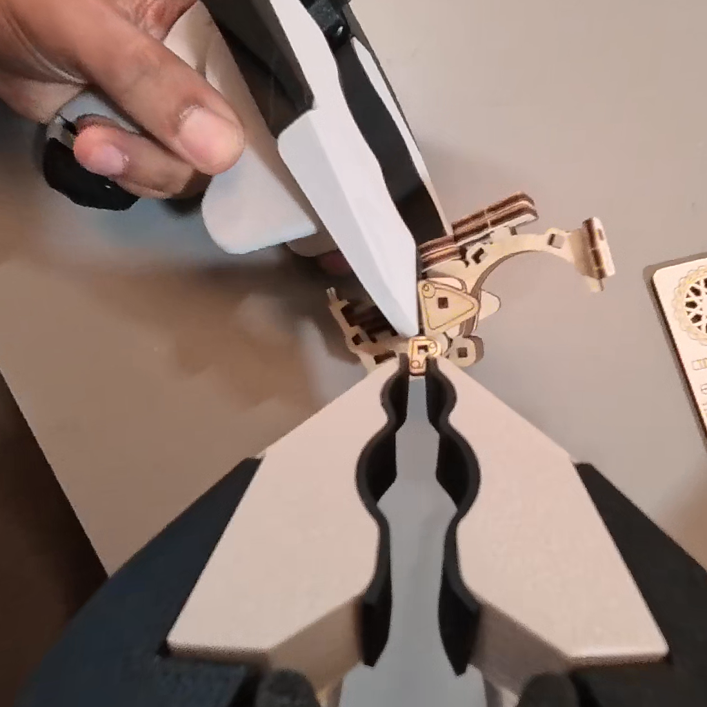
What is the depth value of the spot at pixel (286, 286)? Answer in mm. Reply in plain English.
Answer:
The depth is 219 millimeters.
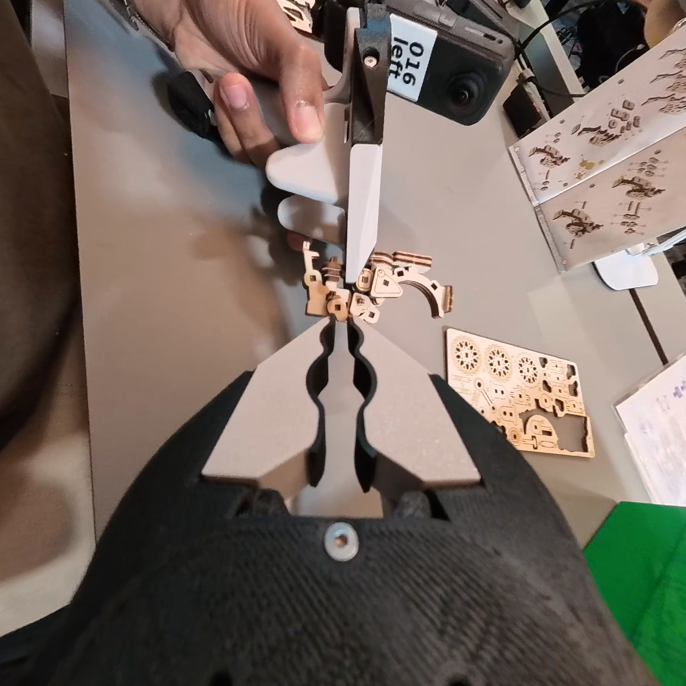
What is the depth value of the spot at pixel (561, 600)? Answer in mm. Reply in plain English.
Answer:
The depth is 46 millimeters.
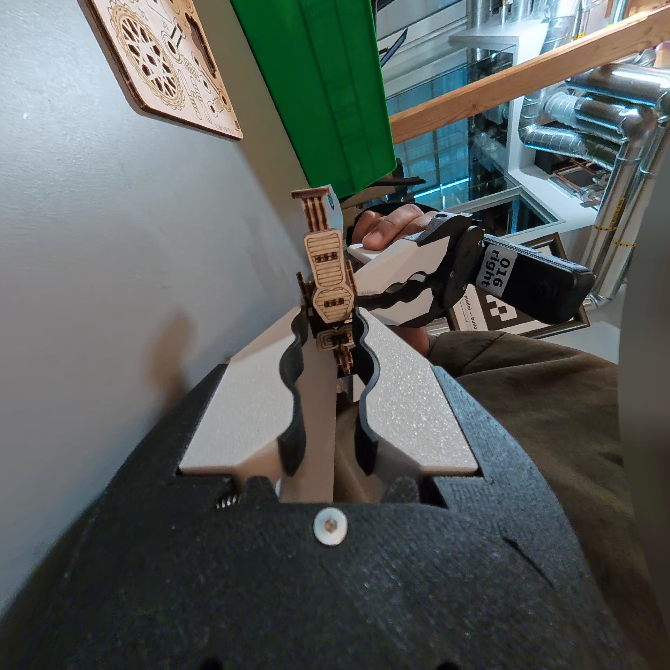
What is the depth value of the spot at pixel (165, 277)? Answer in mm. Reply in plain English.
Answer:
The depth is 105 millimeters.
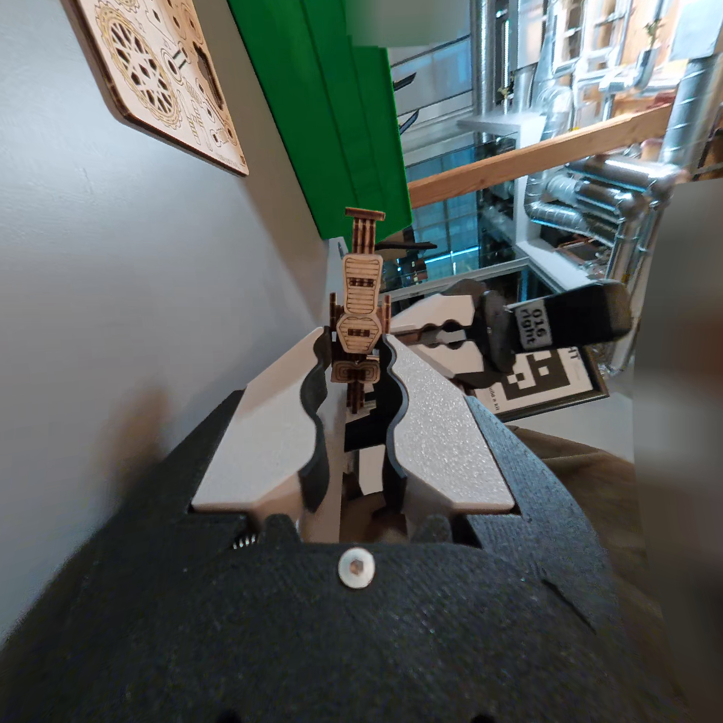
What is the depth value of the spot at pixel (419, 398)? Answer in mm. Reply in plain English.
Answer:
The depth is 93 millimeters.
